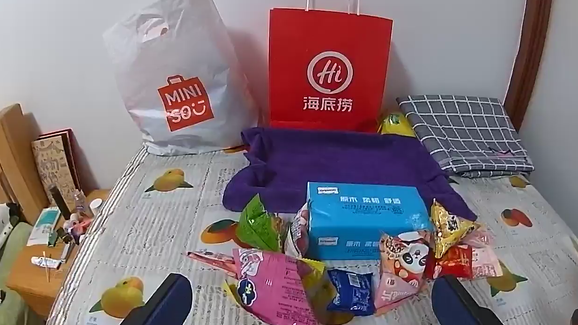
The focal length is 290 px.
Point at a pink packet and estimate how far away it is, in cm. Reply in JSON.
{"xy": [269, 288], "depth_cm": 24.5}
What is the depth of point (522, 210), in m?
0.454
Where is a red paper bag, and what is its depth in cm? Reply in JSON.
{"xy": [326, 57], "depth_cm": 48.0}
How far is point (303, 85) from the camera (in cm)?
51.3
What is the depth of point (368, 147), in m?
0.572
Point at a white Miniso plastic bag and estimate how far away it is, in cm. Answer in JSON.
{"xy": [181, 81], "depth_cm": 43.2}
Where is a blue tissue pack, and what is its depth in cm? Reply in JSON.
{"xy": [350, 216], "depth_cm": 33.0}
